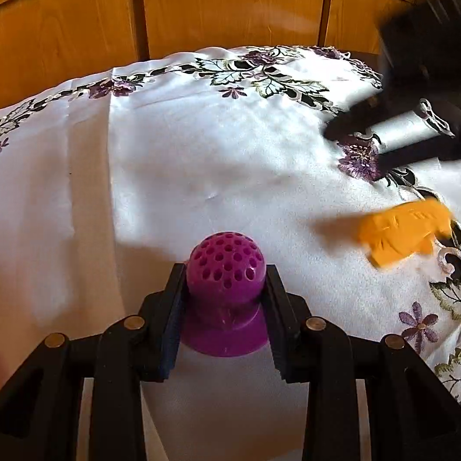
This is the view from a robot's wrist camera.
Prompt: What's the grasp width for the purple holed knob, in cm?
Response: 2.6

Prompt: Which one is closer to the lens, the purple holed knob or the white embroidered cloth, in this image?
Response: purple holed knob

